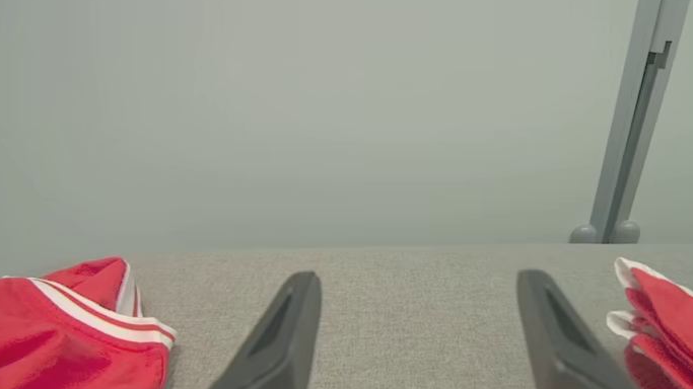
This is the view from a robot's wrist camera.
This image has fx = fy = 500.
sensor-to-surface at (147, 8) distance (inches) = 25
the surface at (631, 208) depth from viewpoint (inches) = 28
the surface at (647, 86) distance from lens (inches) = 25
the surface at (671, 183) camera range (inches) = 27
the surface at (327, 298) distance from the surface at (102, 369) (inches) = 6
